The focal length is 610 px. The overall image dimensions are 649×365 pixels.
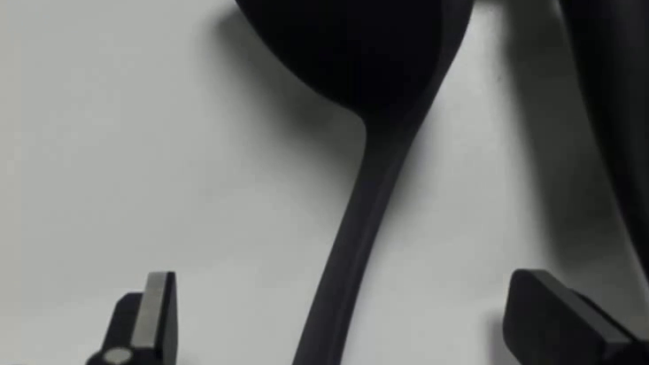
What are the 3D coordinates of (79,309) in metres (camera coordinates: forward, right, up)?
(0.194, -0.083, -0.043)

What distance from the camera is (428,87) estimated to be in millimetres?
151

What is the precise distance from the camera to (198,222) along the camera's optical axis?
0.20 m

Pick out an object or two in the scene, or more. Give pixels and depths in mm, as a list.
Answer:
- black ladle (349, 3): 157 mm

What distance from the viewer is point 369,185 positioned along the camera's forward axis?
0.543ft

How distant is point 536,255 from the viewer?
18.0cm

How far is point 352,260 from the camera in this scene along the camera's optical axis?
0.526 feet

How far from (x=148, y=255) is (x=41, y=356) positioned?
52mm

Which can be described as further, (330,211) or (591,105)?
(330,211)

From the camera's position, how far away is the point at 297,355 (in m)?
0.16

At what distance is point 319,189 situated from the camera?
192 millimetres

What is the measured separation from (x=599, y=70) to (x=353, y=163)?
69mm

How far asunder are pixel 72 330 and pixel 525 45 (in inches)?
6.64

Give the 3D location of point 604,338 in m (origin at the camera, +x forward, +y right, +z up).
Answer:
(0.127, 0.053, -0.031)

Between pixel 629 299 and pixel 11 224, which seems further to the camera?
pixel 11 224

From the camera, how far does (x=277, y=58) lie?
0.20 m

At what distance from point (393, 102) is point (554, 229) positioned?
0.192 ft

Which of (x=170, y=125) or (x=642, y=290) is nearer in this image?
(x=642, y=290)
